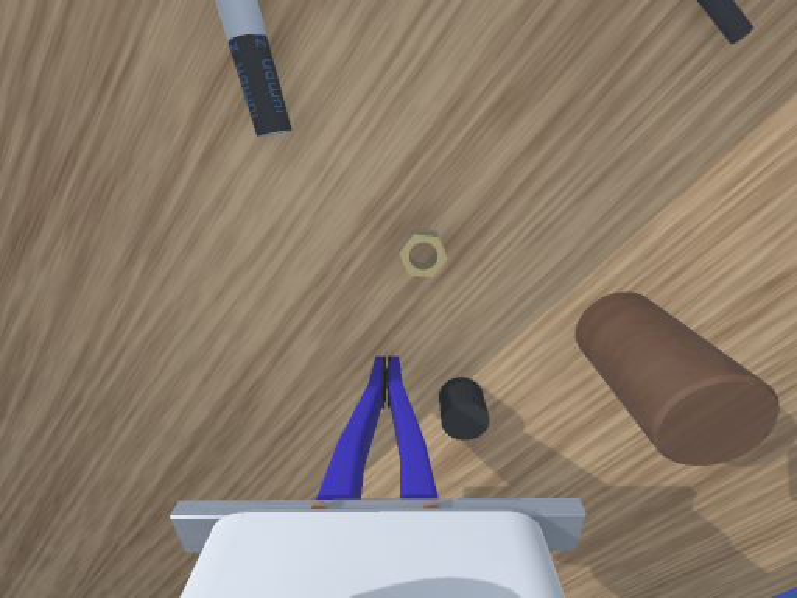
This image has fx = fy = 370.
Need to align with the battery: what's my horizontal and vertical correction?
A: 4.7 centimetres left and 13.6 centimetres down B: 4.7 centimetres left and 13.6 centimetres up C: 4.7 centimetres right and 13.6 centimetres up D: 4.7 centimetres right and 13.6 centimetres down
B
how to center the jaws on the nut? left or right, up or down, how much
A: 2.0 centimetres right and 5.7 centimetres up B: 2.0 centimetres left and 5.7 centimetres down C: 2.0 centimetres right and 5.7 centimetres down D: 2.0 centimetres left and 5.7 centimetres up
A
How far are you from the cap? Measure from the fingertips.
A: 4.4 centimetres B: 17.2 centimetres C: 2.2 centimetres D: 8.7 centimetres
A
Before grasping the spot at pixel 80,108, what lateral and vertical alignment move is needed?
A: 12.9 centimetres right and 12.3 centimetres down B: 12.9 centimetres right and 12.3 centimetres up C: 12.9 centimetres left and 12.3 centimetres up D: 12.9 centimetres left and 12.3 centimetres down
C
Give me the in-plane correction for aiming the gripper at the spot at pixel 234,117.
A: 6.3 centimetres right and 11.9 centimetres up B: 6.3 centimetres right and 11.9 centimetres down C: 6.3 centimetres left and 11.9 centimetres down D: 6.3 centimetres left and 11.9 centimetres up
D
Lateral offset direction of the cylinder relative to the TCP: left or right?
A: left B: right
B
